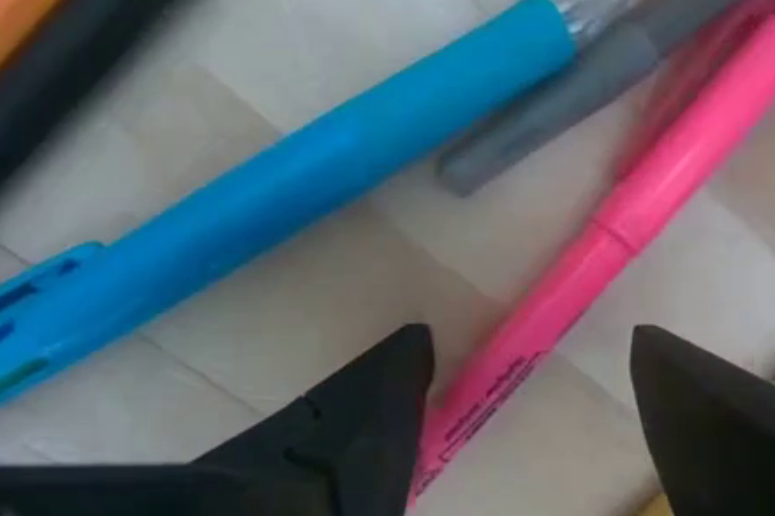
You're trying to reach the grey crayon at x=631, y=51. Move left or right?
Right
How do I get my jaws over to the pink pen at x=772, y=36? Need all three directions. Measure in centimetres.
3.8 cm to the right; 5.6 cm up; 0.3 cm forward
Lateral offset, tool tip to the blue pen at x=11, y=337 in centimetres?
7.5 cm to the left
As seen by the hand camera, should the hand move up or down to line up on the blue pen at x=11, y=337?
Up
